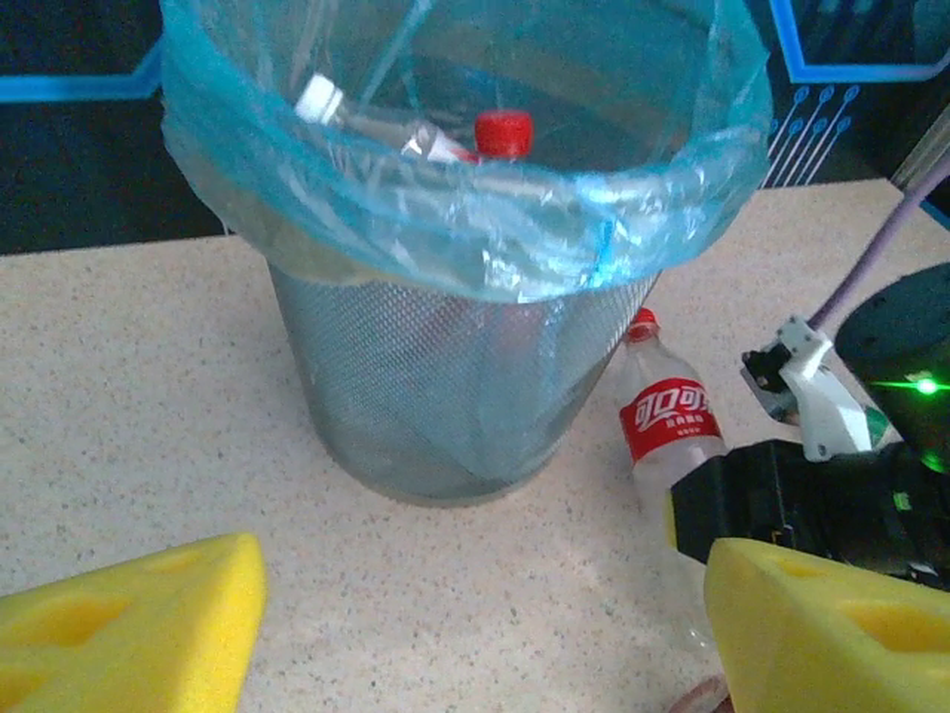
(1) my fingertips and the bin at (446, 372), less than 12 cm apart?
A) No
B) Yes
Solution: A)
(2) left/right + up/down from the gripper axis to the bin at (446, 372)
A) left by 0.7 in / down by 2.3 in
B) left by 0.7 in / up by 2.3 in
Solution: A)
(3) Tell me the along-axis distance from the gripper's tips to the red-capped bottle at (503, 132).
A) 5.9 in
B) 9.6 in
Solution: B)
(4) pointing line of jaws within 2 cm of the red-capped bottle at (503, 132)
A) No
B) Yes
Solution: A)
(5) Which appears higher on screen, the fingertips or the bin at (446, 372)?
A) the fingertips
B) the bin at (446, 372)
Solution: B)
